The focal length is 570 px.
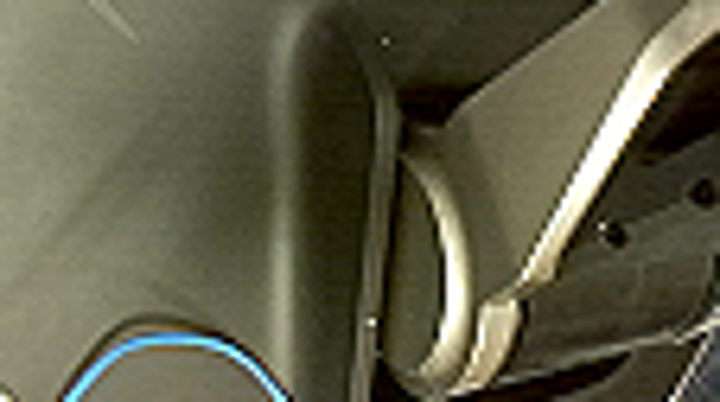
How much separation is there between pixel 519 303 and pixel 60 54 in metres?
0.197

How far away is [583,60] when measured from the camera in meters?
0.177

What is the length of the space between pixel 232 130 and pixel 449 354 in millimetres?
133

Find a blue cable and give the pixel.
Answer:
(162,341)

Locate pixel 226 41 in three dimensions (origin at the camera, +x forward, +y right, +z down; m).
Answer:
(0.247, -0.055, -0.066)

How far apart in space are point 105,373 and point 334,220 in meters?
0.117

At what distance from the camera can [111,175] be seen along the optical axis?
239 millimetres

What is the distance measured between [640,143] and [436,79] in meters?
0.157

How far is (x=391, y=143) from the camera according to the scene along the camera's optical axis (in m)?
0.238

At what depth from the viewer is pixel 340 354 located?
27.2cm

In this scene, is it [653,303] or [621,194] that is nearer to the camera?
[621,194]

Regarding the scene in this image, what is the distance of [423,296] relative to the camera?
0.237 metres

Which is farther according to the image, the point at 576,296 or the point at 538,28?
the point at 538,28

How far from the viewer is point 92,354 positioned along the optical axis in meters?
0.246

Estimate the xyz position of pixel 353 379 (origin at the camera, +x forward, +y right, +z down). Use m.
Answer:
(0.270, -0.003, 0.085)

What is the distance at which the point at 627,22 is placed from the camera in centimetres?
16.7

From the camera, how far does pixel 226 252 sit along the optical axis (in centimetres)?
26.2

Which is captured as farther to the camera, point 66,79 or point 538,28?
point 538,28
